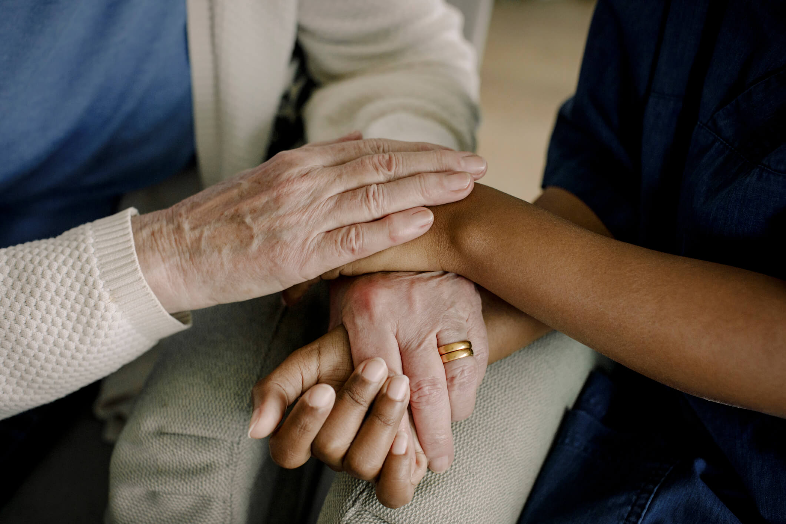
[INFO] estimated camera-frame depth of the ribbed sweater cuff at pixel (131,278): 13.6 inches.
